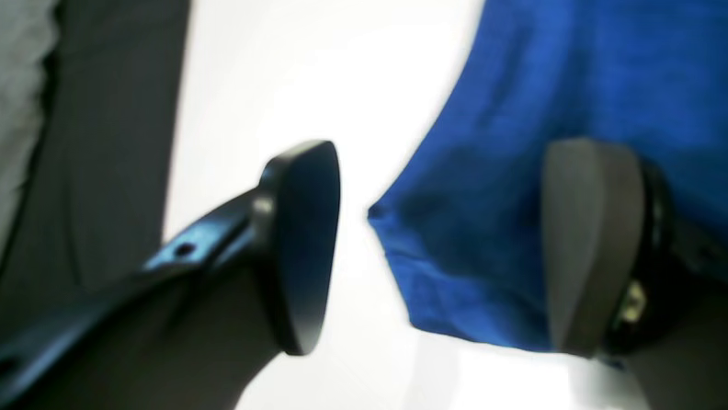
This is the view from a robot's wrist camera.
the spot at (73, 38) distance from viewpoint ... 49 cm.
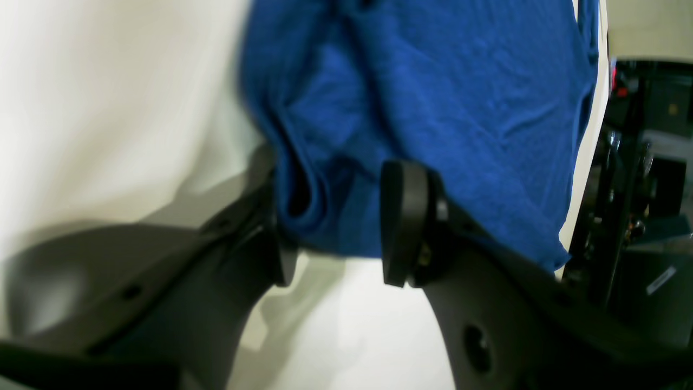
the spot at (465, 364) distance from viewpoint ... 8 cm.
